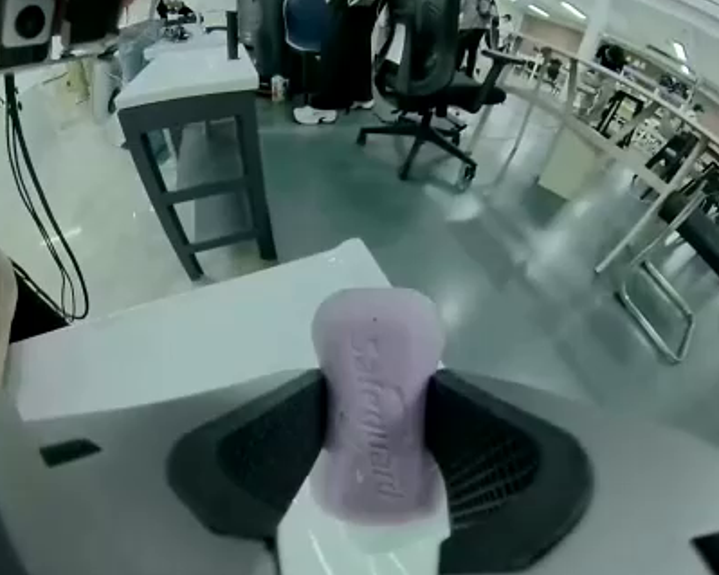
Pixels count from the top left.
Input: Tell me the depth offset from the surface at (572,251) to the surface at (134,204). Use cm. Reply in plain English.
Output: How much farther the surface at (134,204) is than the surface at (572,251) from the camera: 21.4 cm.
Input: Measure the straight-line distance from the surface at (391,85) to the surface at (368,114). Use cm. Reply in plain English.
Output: The distance of the surface at (391,85) from the surface at (368,114) is about 80.8 cm.
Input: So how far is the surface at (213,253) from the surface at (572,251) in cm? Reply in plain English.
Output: From the surface at (213,253) to the surface at (572,251) it is 169.0 cm.
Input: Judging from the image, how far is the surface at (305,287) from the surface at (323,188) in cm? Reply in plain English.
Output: The Euclidean distance from the surface at (305,287) to the surface at (323,188) measures 103.1 cm.
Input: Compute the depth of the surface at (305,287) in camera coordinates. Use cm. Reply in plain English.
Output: From the viewpoint of this photo, the surface at (305,287) is 25.3 cm away.
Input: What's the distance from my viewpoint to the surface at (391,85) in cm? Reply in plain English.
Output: The surface at (391,85) is at a depth of 94.0 cm.
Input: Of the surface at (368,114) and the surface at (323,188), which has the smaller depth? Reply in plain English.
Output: When the surface at (368,114) and the surface at (323,188) are compared by distance to the camera, the closer is the surface at (323,188).
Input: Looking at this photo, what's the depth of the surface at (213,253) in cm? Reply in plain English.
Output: The camera depth at the surface at (213,253) is 117.9 cm.
